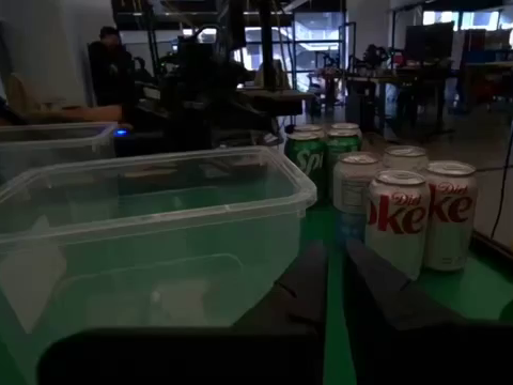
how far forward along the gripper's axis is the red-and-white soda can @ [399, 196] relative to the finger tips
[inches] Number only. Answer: 8.8
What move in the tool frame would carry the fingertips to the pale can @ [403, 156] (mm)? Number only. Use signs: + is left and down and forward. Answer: [-129, 55, 332]
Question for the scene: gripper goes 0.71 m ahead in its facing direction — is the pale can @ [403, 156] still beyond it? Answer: no
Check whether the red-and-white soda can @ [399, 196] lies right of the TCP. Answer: yes
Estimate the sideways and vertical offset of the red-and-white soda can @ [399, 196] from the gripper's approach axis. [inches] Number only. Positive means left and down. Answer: [-3.7, 2.6]
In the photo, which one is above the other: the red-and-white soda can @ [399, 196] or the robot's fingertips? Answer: the red-and-white soda can @ [399, 196]
